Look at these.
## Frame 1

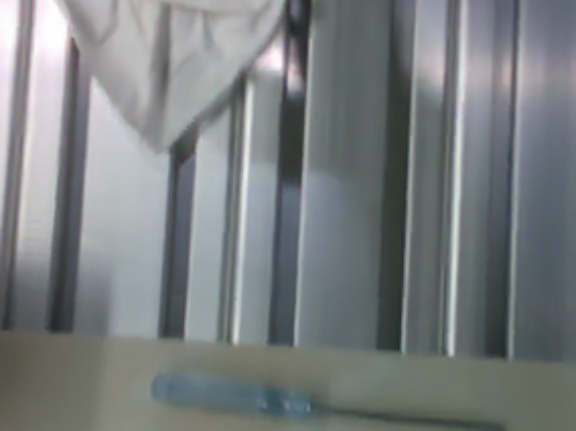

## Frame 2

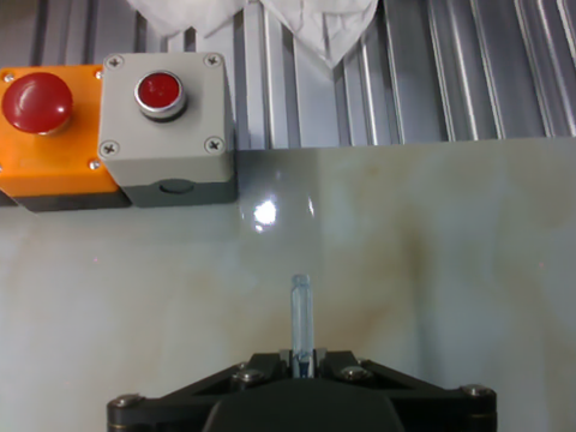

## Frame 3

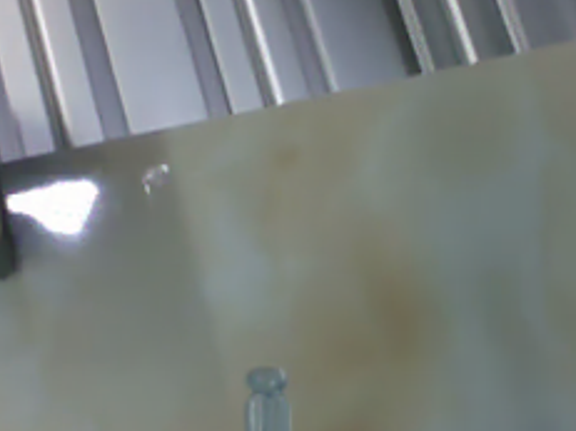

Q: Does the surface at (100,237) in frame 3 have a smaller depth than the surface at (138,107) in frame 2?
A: no
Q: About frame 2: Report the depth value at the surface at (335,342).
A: ~368 millimeters
